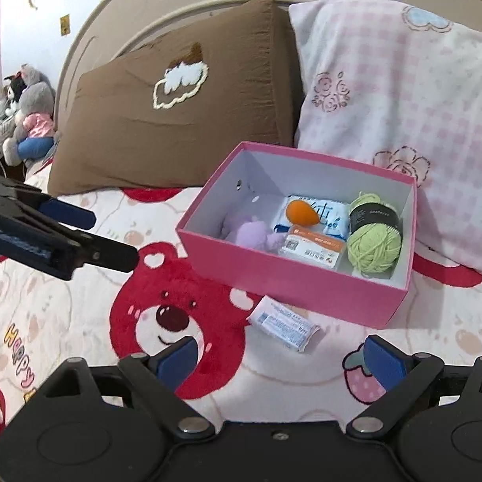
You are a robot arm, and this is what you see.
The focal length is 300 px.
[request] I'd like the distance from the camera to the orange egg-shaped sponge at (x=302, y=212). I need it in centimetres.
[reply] 43.5 centimetres
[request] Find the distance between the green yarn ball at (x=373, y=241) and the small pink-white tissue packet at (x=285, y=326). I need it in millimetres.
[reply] 163 millimetres
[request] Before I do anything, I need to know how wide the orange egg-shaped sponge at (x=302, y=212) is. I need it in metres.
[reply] 0.049 metres
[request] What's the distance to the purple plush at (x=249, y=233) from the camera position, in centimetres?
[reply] 42.2 centimetres
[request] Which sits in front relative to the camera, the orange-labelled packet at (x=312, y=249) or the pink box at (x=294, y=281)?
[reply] the pink box
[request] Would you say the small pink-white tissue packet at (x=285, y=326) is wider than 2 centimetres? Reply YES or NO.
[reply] YES
